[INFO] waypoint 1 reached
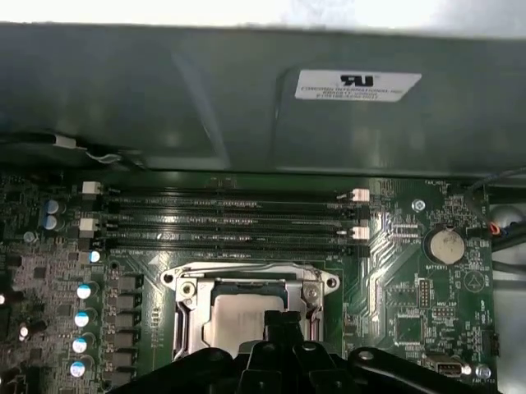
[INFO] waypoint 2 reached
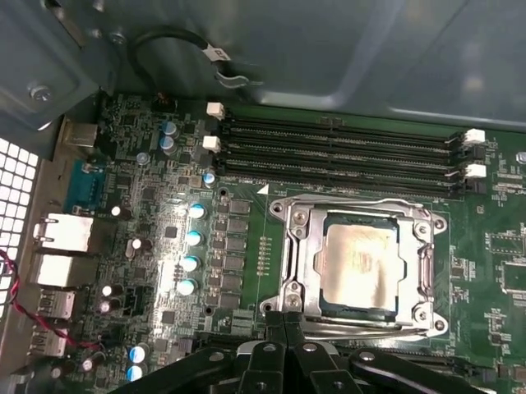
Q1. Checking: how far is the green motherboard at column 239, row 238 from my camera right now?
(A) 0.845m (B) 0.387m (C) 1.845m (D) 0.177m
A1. (D)

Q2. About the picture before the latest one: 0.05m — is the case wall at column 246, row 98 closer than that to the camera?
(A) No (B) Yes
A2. (A)

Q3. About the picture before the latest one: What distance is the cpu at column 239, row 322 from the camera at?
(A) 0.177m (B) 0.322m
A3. (A)

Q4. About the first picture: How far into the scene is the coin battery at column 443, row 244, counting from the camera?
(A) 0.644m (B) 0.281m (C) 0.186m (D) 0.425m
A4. (C)

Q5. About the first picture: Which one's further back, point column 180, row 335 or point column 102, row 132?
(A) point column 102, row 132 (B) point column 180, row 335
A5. (B)

